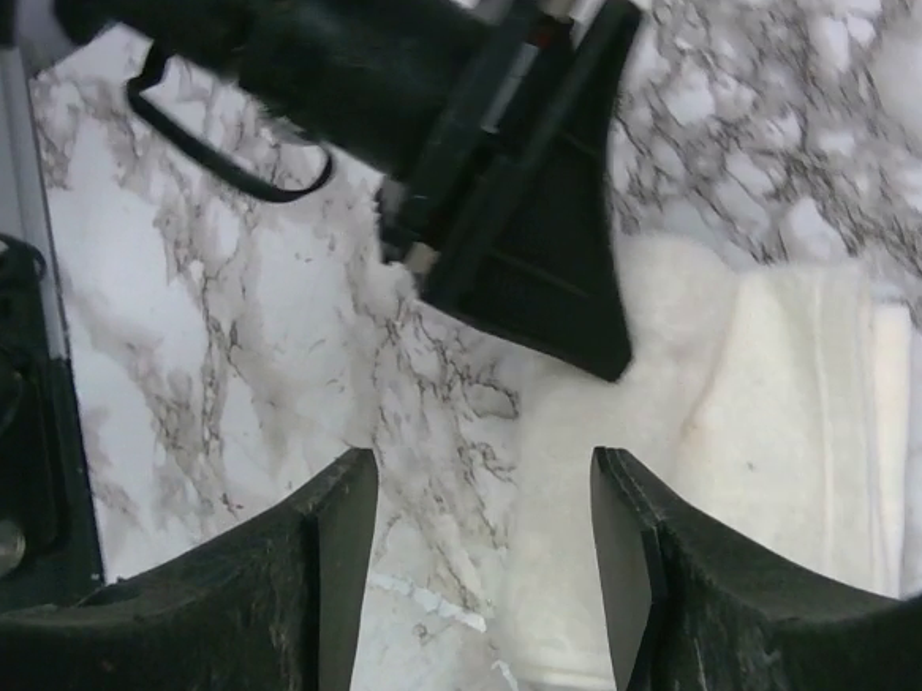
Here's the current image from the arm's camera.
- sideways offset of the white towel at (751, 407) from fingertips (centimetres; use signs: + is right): 9.7
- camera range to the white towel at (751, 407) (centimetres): 26.0
